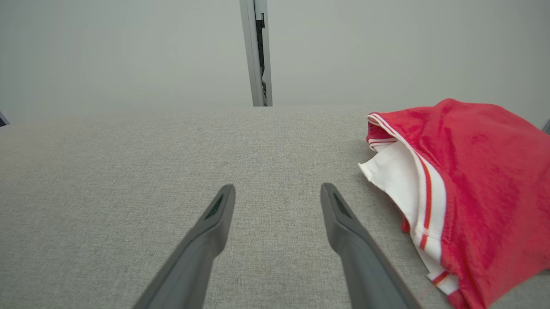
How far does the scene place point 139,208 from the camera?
200 mm

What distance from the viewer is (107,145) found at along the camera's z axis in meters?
0.303

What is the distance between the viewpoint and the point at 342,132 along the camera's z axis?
0.300 meters

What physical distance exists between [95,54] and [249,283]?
0.760 metres

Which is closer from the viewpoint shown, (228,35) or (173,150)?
(173,150)

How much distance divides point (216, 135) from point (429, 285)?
27.4 cm

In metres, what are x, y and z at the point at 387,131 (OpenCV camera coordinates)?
(0.111, -0.023, 0.202)

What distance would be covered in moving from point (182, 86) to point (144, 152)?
0.420 metres

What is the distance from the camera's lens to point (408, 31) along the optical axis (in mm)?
503

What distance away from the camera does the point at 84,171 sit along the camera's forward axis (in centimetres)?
25.7

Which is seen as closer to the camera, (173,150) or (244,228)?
(244,228)

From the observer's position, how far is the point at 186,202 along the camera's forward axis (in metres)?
0.202

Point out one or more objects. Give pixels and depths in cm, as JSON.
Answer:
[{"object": "garment", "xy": [477, 189], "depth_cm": 15.4}]

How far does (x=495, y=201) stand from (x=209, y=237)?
19.7 centimetres

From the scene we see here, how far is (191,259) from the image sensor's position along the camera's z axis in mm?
67

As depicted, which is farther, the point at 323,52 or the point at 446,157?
the point at 323,52

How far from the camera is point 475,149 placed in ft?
0.555

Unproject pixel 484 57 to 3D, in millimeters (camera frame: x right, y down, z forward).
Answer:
(540, -251, 509)
